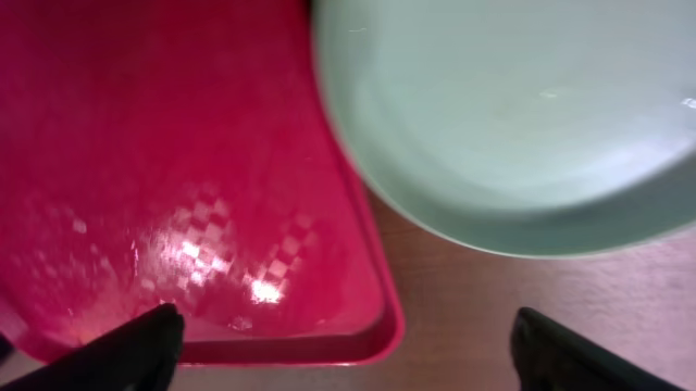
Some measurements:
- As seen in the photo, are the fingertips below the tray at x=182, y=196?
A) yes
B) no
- A
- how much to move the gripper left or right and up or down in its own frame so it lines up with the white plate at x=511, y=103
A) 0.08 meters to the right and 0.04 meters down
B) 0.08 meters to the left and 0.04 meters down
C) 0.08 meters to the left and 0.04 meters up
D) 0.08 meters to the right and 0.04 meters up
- D
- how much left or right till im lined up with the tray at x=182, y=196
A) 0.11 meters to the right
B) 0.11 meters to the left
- B
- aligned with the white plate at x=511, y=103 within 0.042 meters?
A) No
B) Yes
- A
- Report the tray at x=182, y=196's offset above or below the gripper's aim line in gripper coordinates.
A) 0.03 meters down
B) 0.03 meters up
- A
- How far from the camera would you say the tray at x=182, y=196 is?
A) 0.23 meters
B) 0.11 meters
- A
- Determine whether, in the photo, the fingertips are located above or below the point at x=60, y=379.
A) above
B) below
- A
